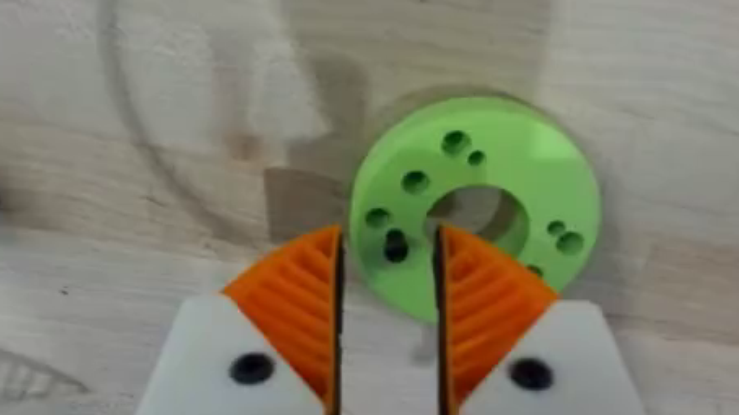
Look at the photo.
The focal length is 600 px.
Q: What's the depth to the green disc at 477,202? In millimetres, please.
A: Relative to the camera, the green disc at 477,202 sits at a depth of 227 mm.
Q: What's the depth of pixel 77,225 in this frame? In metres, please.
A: From the viewpoint of this photo, pixel 77,225 is 0.236 m away.
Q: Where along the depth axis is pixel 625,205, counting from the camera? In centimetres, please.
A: Along the camera's viewing axis, pixel 625,205 is 22.8 cm out.
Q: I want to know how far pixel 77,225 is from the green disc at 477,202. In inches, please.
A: The Euclidean distance from pixel 77,225 to the green disc at 477,202 measures 6.2 in.
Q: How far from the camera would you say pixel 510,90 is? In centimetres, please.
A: In camera coordinates, pixel 510,90 has a depth of 20.8 cm.
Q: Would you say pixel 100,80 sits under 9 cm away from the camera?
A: No
